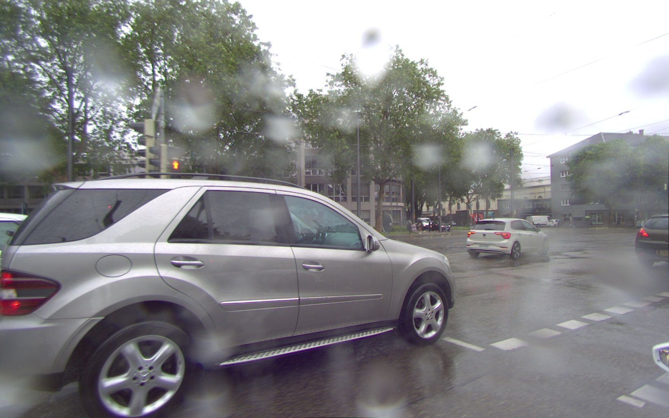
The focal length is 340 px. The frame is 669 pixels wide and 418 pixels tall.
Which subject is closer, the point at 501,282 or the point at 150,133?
the point at 150,133

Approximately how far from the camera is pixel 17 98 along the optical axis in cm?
2238

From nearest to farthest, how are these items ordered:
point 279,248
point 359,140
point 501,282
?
point 279,248
point 501,282
point 359,140

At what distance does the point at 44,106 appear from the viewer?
2388 centimetres

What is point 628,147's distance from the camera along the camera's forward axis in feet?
191

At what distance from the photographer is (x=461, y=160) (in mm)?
64779

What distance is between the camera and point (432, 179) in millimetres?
74230

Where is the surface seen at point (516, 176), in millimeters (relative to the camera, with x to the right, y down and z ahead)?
(34270, -6359, 65485)

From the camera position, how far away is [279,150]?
1701 inches

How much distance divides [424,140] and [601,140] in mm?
32969

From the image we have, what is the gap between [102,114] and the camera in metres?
34.1

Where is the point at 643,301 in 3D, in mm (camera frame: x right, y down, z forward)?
(8593, 2419, 9613)

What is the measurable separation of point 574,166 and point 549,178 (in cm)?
1967

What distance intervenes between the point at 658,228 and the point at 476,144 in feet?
196

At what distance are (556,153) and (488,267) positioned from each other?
244 ft

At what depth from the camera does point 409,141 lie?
4138 centimetres

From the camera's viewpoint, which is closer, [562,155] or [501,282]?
[501,282]

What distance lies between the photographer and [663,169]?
2146 inches

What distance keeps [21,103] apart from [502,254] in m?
30.1

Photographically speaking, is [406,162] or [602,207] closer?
[406,162]

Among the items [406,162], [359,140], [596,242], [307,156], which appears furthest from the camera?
[307,156]

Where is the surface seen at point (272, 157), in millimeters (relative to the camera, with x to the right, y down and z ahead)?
(-7000, -5668, 37342)

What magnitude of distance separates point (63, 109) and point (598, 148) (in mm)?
69337
